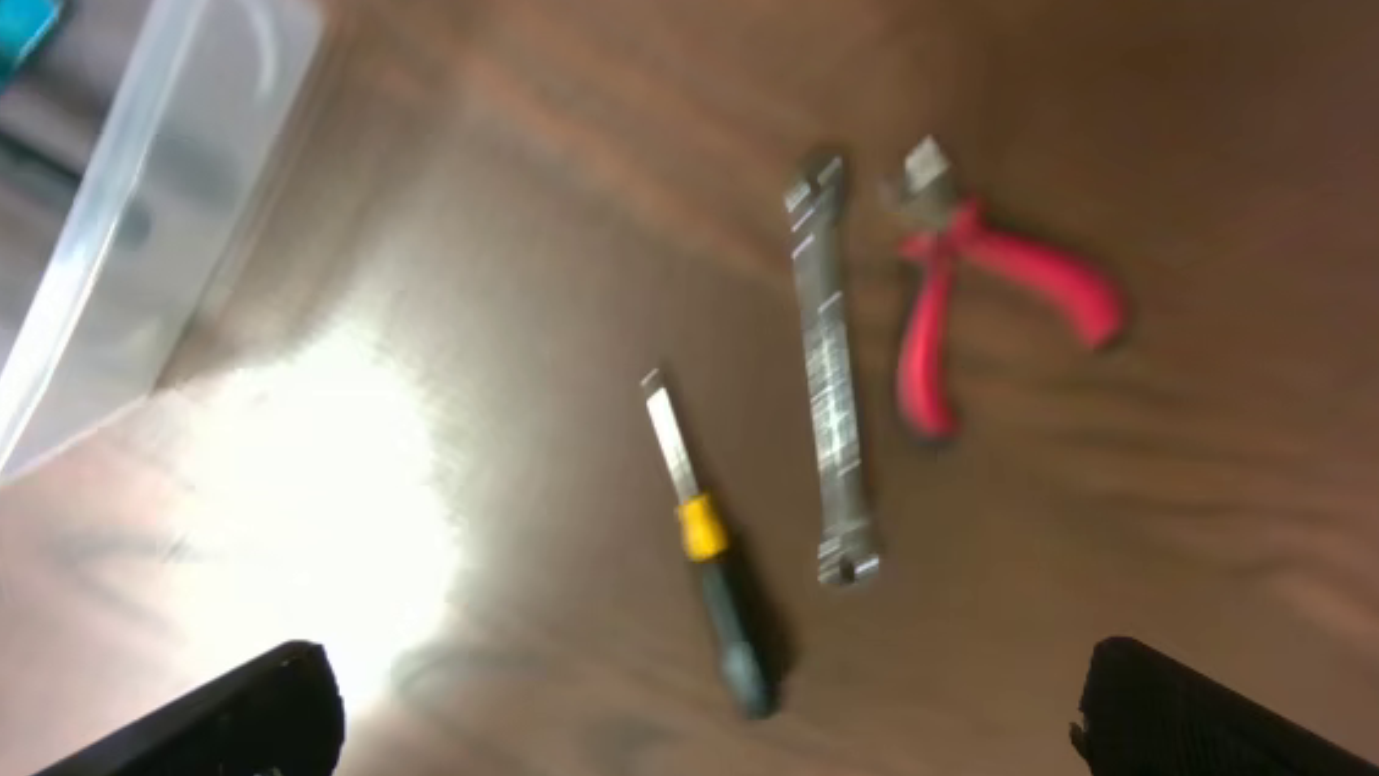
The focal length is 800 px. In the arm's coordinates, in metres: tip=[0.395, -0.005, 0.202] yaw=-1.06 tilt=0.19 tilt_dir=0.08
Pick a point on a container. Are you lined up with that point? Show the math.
Container: pixel (64, 279)
Where the gripper would land: (654, 365)
Error right in the image ≈ -0.148 m
Error up in the image ≈ 0.041 m
Image right, in the arm's axes = (cos(yaw), sin(yaw)) = (cos(-1.06), sin(-1.06)) = (0.489, -0.872)
Image up, in the arm's axes = (-sin(yaw), cos(yaw)) = (0.872, 0.489)
Move = error right × image right + error up × image up = -0.148 × (0.489, -0.872) + 0.041 × (0.872, 0.489) = (-0.037, 0.149) m
Target = tip + move = (0.395, -0.005) + (-0.037, 0.149) = (0.358, 0.144) m
Distance to move = √((-0.037)² + 0.149²) = 0.154 m
Lined up (within 0.02 m)? 0.154 ≥ 0.02, so no
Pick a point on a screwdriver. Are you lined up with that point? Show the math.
Screwdriver: pixel (706, 538)
Where the gripper would land: (654, 365)
Error right in the image ≈ 0.019 m
Error up in the image ≈ -0.067 m
Image right, in the arm's axes = (cos(yaw), sin(yaw)) = (cos(-1.06), sin(-1.06)) = (0.489, -0.872)
Image up, in the arm's axes = (-sin(yaw), cos(yaw)) = (0.872, 0.489)
Move = error right × image right + error up × image up = 0.019 × (0.489, -0.872) + (-0.067) × (0.872, 0.489) = (-0.049, -0.049) m
Target = tip + move = (0.395, -0.005) + (-0.049, -0.049) = (0.346, -0.054) m
Distance to move = √((-0.049)² + (-0.049)²) = 0.069 m
Lined up (within 0.02 m)? 0.069 ≥ 0.02, so no
